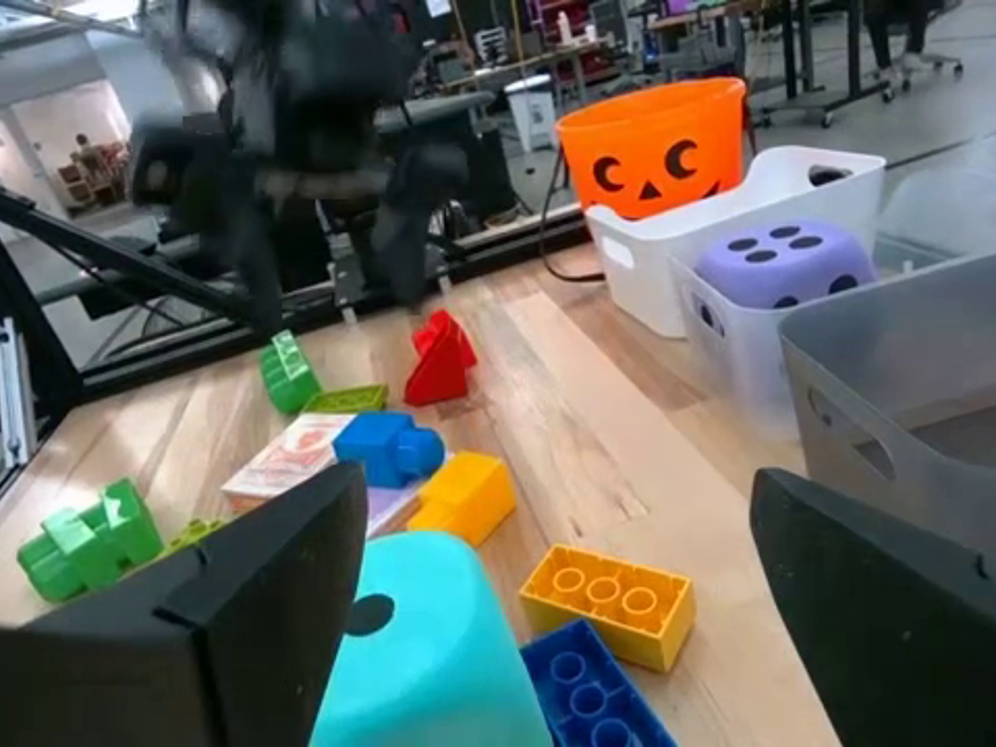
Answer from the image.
Q1. To bring the die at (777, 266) to the yellow brick at (467, 496), should the robot move it toward the left or the right side of the image? Return JSON.
A1. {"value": "left"}

Q2. In the image, should the yellow brick at (467, 496) move up or down to reach the die? Return JSON.
A2. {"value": "up"}

